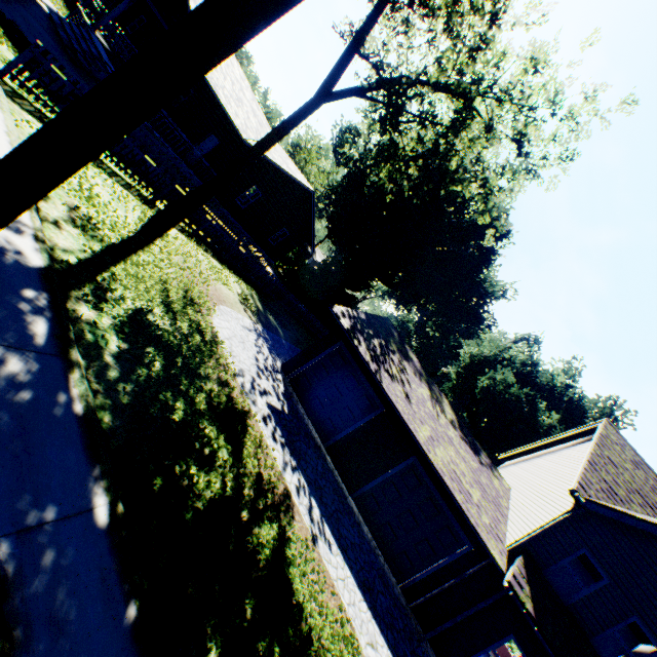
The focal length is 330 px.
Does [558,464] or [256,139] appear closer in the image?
[558,464]

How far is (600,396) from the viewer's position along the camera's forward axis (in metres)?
46.8

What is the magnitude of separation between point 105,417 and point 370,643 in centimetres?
802

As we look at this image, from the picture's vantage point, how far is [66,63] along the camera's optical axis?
13.5m

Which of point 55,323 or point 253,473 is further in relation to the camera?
point 253,473

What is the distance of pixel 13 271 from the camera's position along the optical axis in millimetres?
4902

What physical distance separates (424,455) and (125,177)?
47.5 feet

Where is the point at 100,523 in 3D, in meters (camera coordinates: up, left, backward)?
(-2.29, 2.69, -3.87)

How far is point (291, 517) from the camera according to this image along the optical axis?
788cm

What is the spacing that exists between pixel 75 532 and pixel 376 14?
15.6 m

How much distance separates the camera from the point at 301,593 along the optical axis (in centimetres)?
648

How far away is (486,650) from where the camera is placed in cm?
1069

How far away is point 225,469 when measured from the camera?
680 centimetres

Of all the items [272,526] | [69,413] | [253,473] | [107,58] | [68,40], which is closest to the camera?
[69,413]

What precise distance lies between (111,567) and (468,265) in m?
39.6

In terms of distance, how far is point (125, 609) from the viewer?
3.57 meters

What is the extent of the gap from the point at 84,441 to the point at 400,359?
13.6 meters

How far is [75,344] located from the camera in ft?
16.8

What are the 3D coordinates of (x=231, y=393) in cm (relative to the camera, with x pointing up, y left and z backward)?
(-180, 268, -909)

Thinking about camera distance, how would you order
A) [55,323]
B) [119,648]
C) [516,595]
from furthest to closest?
[516,595], [55,323], [119,648]

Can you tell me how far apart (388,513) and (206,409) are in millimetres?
8782

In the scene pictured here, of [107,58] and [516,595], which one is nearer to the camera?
[516,595]

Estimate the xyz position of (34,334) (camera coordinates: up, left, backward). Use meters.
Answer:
(-0.08, 4.10, -4.58)
